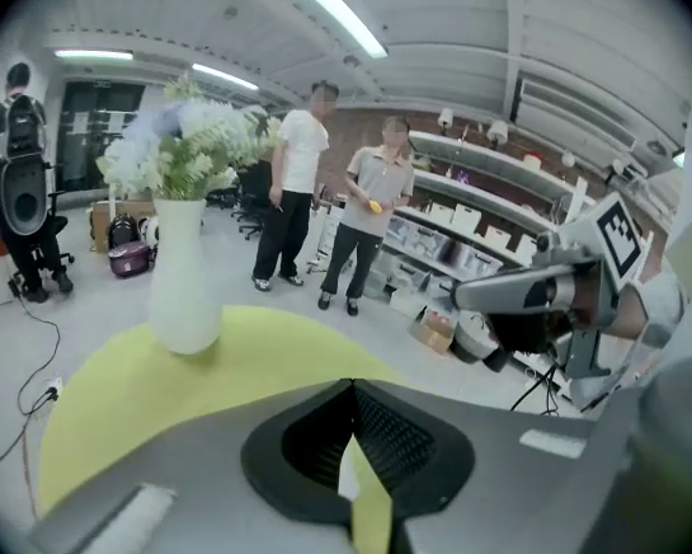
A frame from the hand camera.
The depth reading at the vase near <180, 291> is 14.1 centimeters.
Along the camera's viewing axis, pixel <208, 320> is 16.5 centimeters out.
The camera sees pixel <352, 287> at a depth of 132.7 centimeters.
